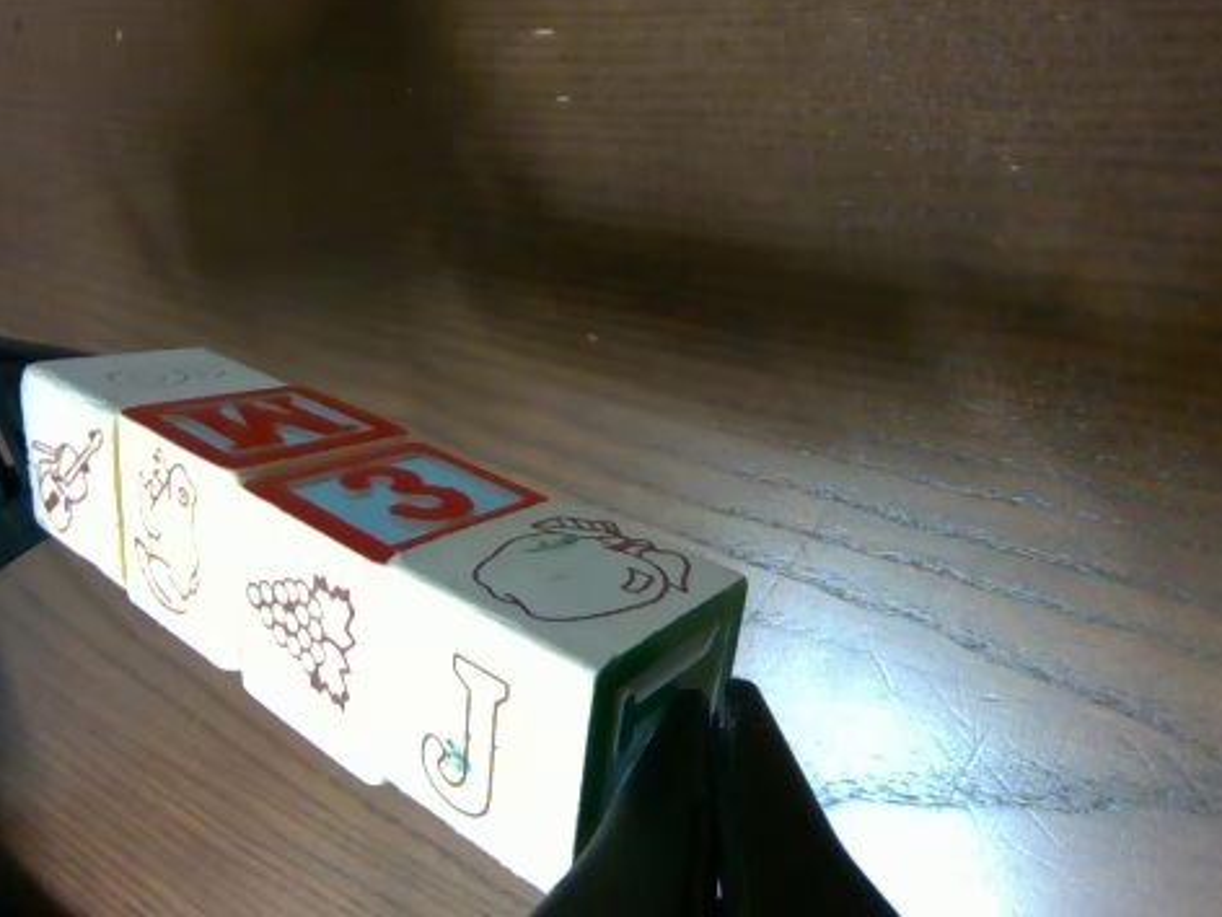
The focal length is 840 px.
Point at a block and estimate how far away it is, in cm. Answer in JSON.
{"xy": [203, 441], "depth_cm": 11.7}
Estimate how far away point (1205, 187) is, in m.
0.145
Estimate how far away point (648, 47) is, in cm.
19.0
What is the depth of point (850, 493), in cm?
17.6
